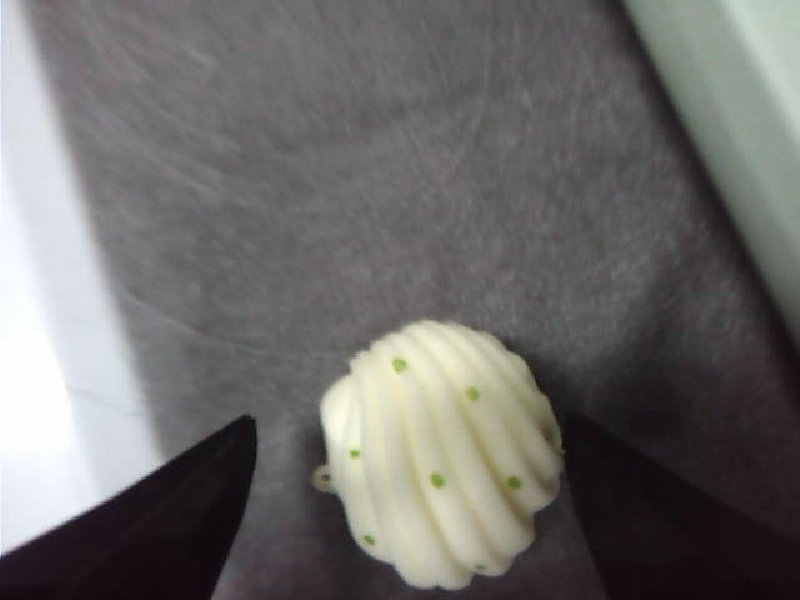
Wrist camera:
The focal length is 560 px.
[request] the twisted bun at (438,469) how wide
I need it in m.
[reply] 0.049 m
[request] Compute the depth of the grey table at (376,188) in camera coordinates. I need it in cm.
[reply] 15.6 cm
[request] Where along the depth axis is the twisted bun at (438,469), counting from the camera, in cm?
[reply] 10.8 cm
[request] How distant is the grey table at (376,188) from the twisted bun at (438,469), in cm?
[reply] 8.1 cm
